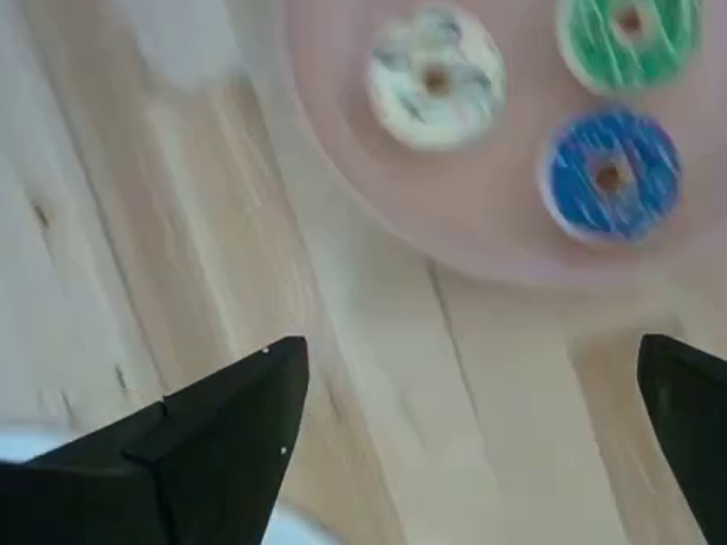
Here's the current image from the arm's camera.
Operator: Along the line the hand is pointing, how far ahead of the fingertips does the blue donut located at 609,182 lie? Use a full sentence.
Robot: Measured along the approach axis, the fingertips are short of the blue donut located at 609,182 by 8.3 cm.
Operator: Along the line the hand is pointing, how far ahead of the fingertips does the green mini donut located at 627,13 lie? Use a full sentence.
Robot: Measured along the approach axis, the fingertips are short of the green mini donut located at 627,13 by 9.5 cm.
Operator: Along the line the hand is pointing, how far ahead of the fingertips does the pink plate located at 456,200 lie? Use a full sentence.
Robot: Measured along the approach axis, the fingertips are short of the pink plate located at 456,200 by 9.0 cm.
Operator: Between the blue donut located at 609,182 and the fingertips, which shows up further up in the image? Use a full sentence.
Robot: The blue donut located at 609,182 is further up in the image.
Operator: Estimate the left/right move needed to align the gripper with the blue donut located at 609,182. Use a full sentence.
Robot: To line the gripper up with the blue donut located at 609,182, it needs to move 5.1 cm right.
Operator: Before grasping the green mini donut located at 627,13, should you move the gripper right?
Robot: Yes
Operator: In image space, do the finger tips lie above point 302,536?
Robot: Yes.
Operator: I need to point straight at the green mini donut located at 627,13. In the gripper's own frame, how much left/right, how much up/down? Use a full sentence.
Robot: It's 5.5 cm right and 7.6 cm up in the gripper's frame.
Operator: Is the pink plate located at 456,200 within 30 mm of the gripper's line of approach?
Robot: Yes
